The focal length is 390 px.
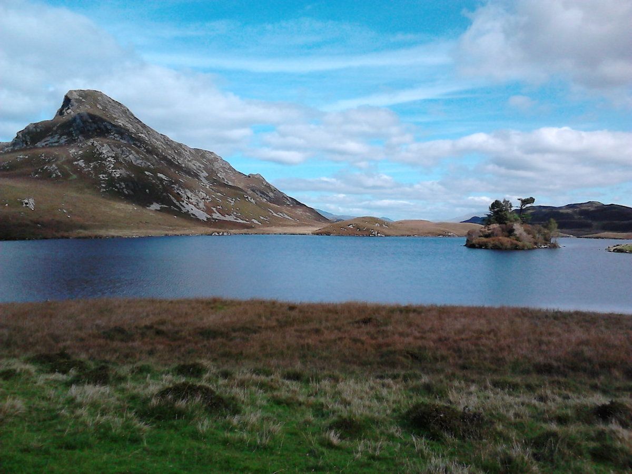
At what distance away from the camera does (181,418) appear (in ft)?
35.5

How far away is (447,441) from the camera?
1012cm

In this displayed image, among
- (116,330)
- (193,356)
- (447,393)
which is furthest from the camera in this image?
(116,330)

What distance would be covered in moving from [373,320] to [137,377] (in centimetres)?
1745

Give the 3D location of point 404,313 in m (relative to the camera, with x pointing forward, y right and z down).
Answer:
(31.94, 7.16, 6.22)

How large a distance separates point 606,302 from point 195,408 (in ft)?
161

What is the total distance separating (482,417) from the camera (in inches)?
445

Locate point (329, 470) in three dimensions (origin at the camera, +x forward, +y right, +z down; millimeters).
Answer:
(8328, 284, 4941)

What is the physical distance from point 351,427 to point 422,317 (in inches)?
828

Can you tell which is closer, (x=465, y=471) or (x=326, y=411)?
(x=465, y=471)

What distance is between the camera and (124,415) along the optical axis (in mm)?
10820

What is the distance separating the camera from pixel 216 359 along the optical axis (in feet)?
64.2

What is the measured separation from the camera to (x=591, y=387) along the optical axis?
16156mm

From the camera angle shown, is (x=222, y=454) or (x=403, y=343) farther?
(x=403, y=343)

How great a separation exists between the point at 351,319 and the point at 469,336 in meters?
8.55

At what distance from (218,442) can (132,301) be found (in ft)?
101

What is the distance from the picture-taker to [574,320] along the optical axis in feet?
95.8

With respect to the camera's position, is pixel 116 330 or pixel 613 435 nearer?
pixel 613 435

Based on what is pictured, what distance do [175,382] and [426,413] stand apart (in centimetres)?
889

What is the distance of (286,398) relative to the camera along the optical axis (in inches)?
520

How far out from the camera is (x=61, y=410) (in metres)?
11.1

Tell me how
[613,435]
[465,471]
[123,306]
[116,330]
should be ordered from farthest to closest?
[123,306] → [116,330] → [613,435] → [465,471]

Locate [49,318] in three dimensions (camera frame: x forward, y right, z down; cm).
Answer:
(2791, -1891, 580)
